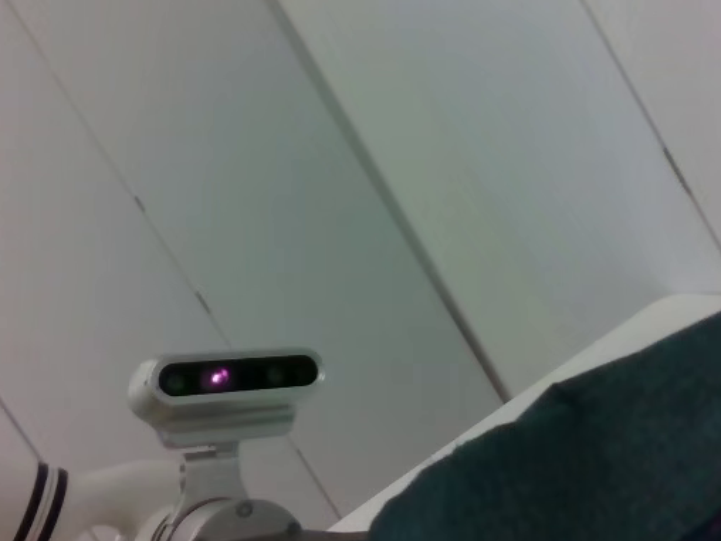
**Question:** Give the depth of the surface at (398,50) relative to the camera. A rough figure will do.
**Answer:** 102 centimeters

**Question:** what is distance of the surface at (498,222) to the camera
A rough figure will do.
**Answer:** 108 centimeters

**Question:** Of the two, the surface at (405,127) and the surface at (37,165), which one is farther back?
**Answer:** the surface at (37,165)

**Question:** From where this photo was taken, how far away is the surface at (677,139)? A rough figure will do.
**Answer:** 68 centimeters

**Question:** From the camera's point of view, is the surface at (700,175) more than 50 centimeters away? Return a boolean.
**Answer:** true

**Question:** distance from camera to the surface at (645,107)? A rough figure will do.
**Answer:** 69 centimeters

